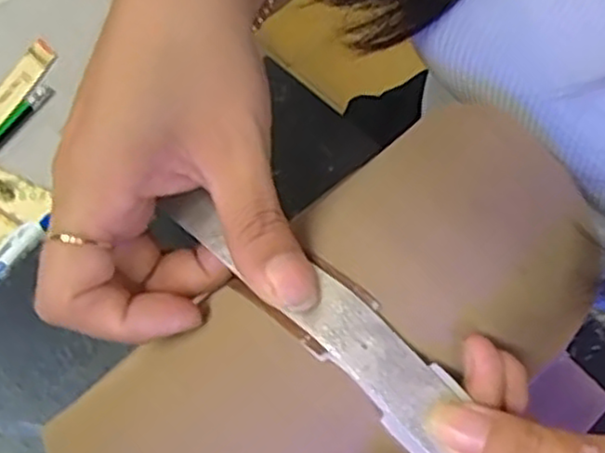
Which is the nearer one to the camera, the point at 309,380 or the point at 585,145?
the point at 309,380

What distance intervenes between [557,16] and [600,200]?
0.208ft

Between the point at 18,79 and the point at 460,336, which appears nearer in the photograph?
the point at 460,336

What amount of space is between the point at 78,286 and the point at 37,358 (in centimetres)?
15.4

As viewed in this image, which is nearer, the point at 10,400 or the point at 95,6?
the point at 10,400

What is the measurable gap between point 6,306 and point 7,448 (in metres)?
0.066

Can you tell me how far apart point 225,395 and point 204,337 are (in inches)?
0.76

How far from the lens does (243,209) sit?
0.707 ft

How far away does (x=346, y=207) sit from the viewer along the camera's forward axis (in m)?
0.245

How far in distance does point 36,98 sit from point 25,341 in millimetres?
170

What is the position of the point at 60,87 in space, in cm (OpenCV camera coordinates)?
(-14.7, -8.5, 45.8)

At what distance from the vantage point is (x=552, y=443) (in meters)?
0.188

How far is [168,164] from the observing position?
21.9cm

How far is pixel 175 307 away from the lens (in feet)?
0.723

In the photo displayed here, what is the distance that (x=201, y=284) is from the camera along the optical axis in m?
0.238

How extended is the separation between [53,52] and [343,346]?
0.337 m

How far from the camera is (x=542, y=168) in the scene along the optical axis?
0.785 ft

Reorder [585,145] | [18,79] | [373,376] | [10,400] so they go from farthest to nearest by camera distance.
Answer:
[18,79] > [10,400] > [585,145] > [373,376]

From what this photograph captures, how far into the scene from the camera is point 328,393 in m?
0.210

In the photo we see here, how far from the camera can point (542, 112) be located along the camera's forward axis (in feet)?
0.782

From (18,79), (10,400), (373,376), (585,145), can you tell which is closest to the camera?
(373,376)

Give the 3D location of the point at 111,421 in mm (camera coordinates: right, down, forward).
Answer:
(-59, 61, 224)

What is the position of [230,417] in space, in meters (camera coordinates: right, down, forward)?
(-0.022, 0.059, 0.218)
